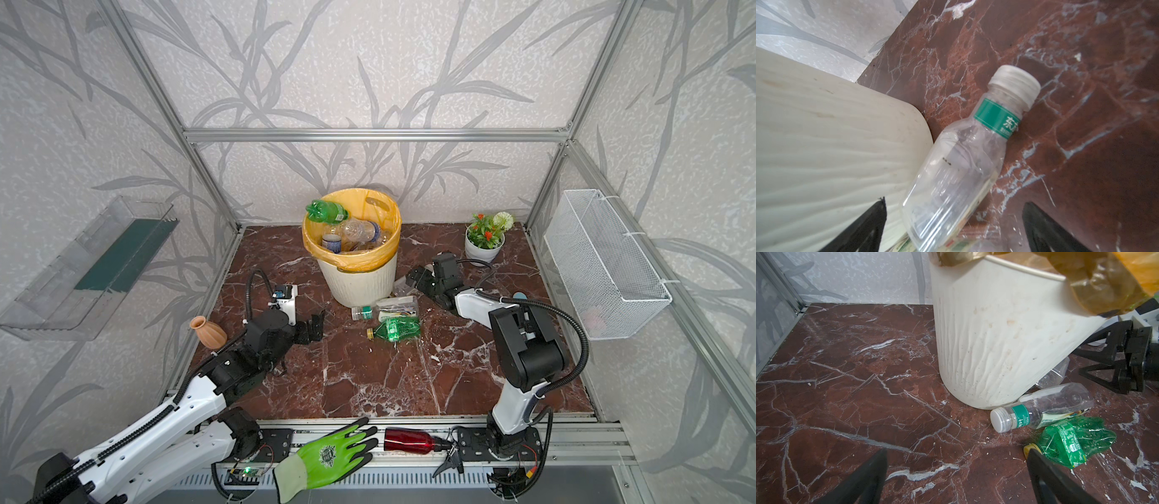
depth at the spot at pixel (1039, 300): 0.111 m
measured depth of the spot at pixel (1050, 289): 0.103 m
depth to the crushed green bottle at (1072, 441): 0.244 m
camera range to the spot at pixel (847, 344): 0.362 m
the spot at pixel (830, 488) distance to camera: 0.208 m
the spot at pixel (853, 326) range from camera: 0.400 m
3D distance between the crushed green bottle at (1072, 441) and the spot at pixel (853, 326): 0.569 m
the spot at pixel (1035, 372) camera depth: 0.191 m
